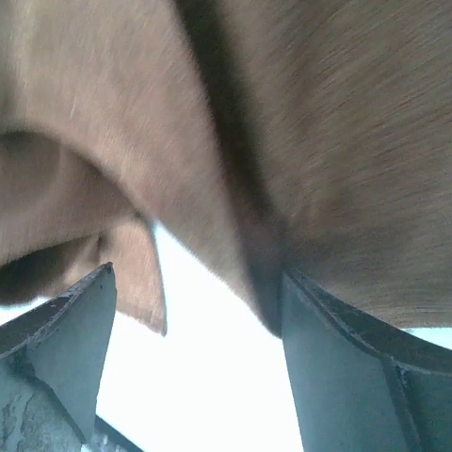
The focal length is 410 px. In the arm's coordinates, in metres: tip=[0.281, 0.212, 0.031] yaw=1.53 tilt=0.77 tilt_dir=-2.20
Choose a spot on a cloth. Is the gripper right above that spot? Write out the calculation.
Cloth: at (350, 140)
Where the gripper would land: (207, 264)
Error right in the image ~ 0.042 m
Error up in the image ~ 0.053 m
Image right, in the arm's axes = (cos(yaw), sin(yaw)) = (cos(1.53), sin(1.53)) = (0.041, 0.999)
Image up, in the arm's axes = (-sin(yaw), cos(yaw)) = (-0.999, 0.041)
Move = error right * image right + error up * image up = 0.042 * (0.041, 0.999) + 0.053 * (-0.999, 0.041) = (-0.051, 0.044) m
Goal = tip + move = (0.281, 0.212) + (-0.051, 0.044) = (0.230, 0.256) m
Length of the move = sqrt((-0.051)**2 + 0.044**2) = 0.067 m
Lined up (within 0.02 m)? 0.067 >= 0.02, so no
